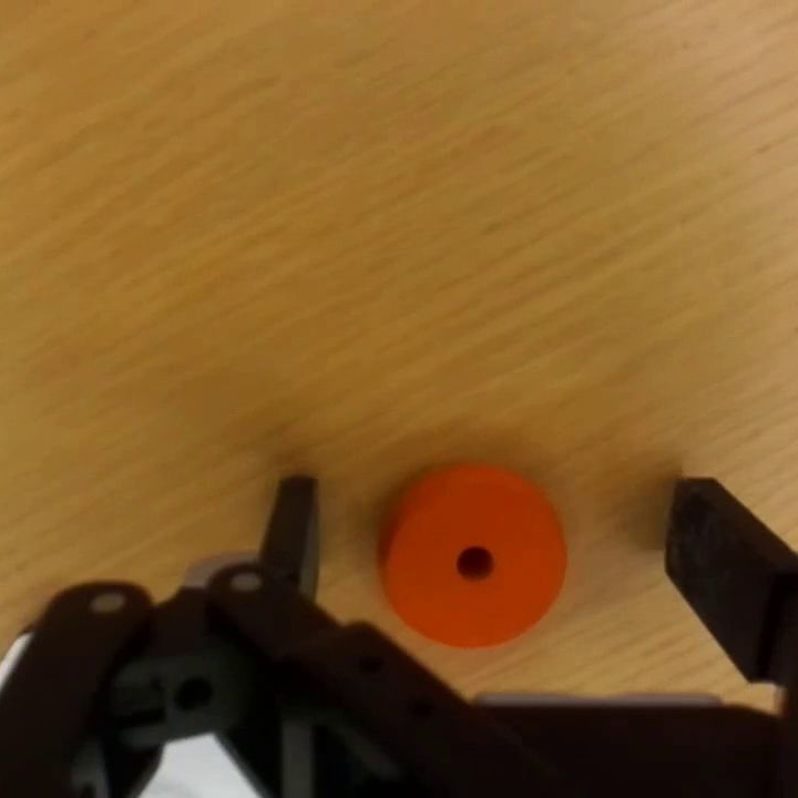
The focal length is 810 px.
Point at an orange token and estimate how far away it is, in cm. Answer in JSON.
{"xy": [474, 544], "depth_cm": 15.5}
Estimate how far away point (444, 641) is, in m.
0.159
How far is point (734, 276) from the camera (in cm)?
15.5
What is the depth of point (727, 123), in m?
0.147
